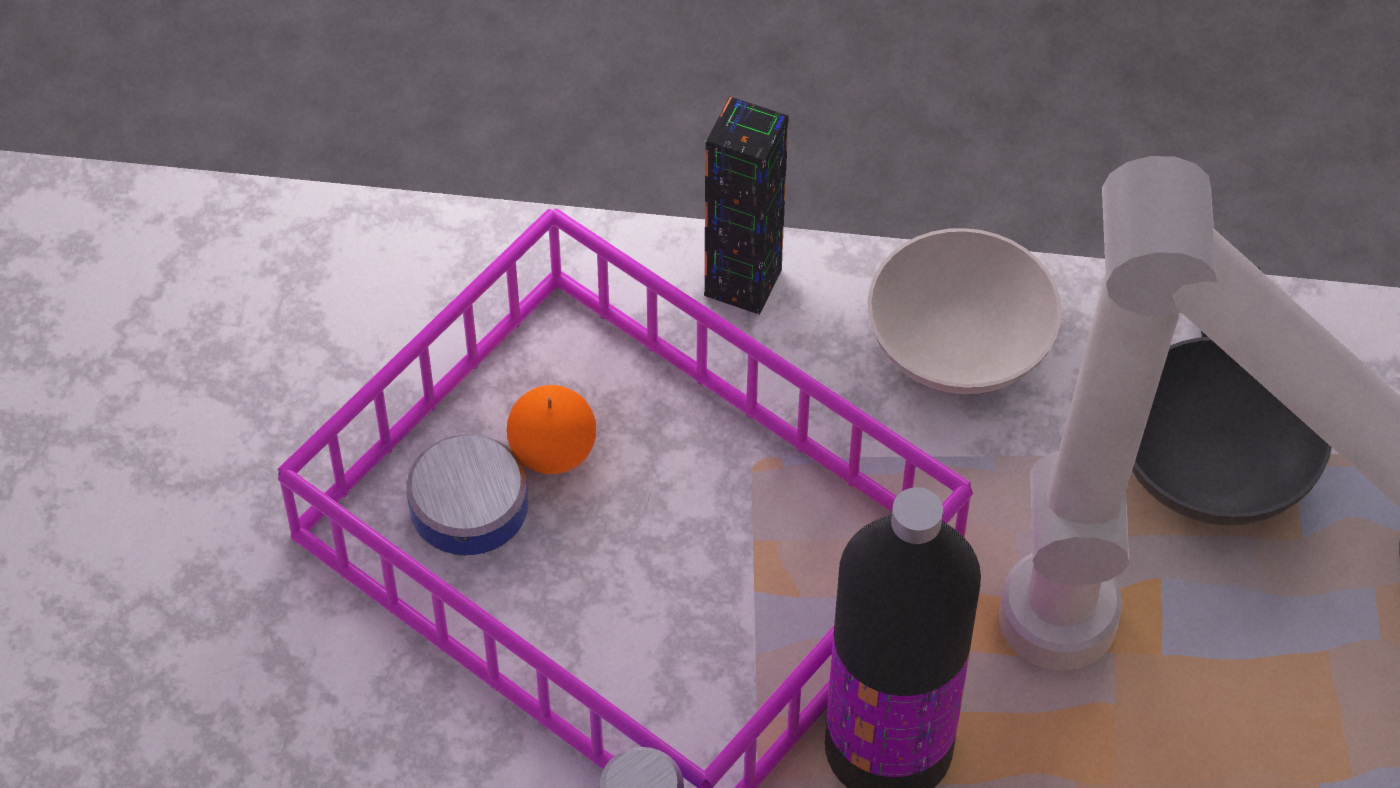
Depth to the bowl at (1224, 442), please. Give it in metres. 2.21 m.
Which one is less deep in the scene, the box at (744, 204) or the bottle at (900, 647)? The bottle.
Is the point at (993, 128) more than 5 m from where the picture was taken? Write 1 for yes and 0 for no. 0
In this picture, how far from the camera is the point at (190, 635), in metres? 2.12 m.
